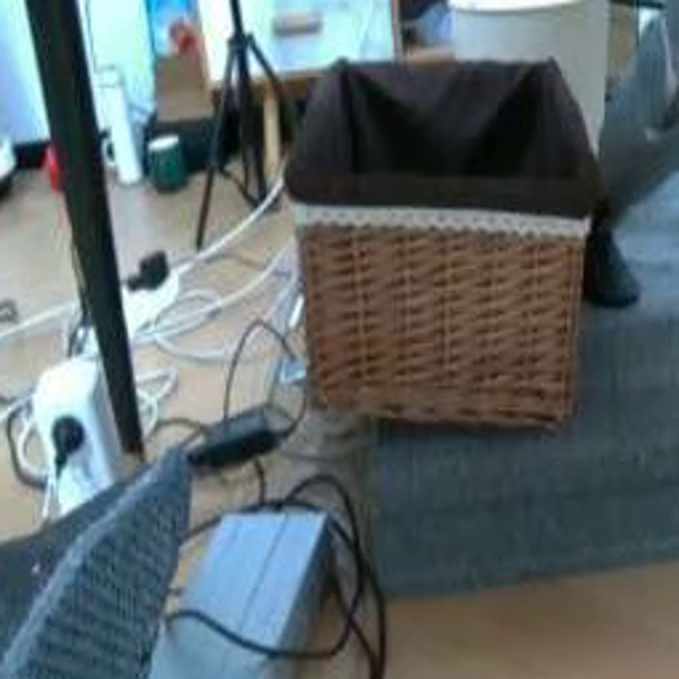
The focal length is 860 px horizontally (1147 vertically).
please estimate depth for the wicker basket at (438, 307)
Answer in m. -> 0.92
check: width of the wicker basket at (438, 307) < 0.2 m? Return a boolean. -> false
how long is the wicker basket at (438, 307) actually, not in the image
Answer in m. -> 0.45
